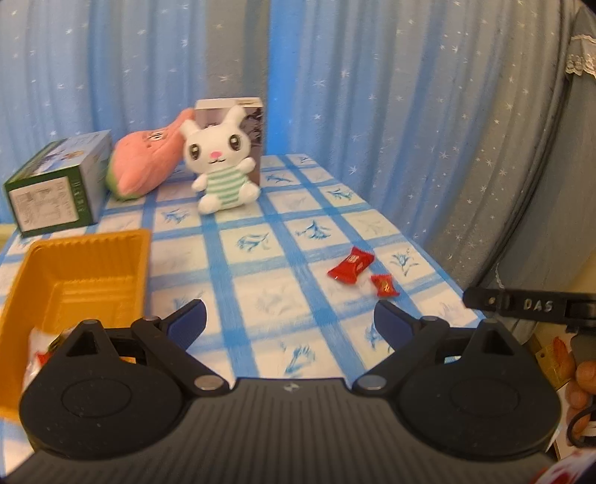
the surface at (367, 381) or the surface at (525, 181) in front - The surface at (367, 381)
farther object (the surface at (360, 373) | the surface at (124, 254)) - The surface at (124, 254)
estimated depth of the surface at (319, 270) - 0.415 metres
the surface at (196, 253) z-depth - 0.418 metres
